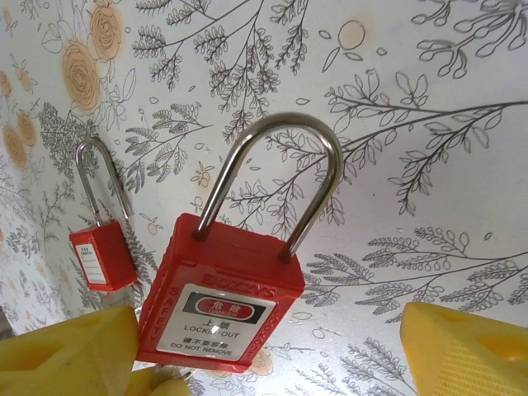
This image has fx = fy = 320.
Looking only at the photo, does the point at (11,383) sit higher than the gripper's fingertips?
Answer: no
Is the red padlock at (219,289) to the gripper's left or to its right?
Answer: left
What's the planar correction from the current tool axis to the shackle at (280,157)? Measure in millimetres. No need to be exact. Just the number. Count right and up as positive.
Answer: [5, 29]
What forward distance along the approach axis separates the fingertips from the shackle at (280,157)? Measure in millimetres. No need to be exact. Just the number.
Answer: 60
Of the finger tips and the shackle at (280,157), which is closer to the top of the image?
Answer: the shackle at (280,157)
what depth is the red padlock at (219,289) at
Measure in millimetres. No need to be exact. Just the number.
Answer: 82
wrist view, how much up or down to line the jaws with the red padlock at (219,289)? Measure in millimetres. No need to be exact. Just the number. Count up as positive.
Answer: 16
